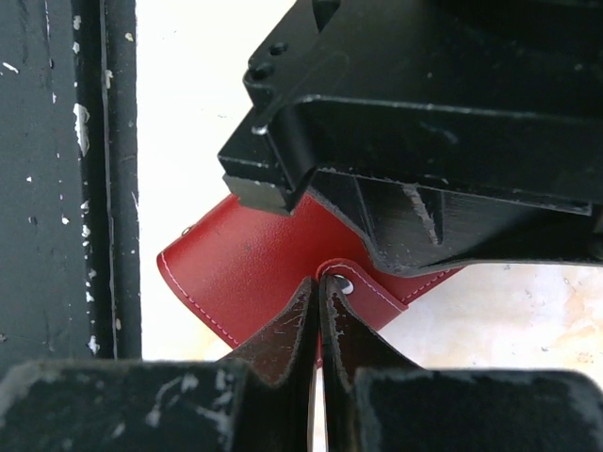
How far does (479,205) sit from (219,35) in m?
0.108

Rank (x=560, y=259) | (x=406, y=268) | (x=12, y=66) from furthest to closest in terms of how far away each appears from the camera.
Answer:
(x=12, y=66) > (x=406, y=268) > (x=560, y=259)

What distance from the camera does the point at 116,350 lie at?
19.1 cm

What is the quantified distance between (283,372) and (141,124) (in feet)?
0.393

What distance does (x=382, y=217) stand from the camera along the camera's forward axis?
106mm

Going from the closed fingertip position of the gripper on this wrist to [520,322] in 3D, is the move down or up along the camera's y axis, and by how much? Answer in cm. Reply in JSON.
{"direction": "down", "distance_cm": 2.3}

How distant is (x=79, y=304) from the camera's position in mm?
179

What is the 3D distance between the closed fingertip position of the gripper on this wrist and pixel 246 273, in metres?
0.027

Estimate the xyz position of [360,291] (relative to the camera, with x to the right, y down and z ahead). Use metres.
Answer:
(0.022, 0.024, 0.151)

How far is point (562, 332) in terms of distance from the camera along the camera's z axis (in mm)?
181

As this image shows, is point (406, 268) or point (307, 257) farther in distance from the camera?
point (307, 257)

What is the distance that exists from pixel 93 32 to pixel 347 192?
11.3 cm

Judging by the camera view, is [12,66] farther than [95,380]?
Yes

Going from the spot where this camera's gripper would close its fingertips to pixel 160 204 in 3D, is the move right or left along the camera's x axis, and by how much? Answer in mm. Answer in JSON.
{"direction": "left", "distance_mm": 62}

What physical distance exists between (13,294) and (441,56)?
0.196 metres

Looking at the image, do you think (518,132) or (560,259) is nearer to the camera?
(518,132)

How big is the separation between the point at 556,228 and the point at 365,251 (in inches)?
3.07

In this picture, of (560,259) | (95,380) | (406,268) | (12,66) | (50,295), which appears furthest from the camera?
(50,295)

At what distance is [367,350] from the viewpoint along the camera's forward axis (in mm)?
81

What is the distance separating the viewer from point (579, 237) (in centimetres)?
7.4

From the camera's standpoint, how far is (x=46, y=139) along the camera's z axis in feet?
0.511

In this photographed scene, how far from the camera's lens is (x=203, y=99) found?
15.1cm

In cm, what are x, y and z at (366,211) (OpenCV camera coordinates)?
(1.7, -0.4, 10.7)

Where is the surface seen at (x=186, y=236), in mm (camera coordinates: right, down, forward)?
(-42, 4, 152)

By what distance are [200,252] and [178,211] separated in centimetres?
2.5

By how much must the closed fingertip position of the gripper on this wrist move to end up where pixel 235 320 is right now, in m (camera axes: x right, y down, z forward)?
(-0.032, 0.014, 0.007)

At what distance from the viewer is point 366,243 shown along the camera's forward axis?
0.121 m
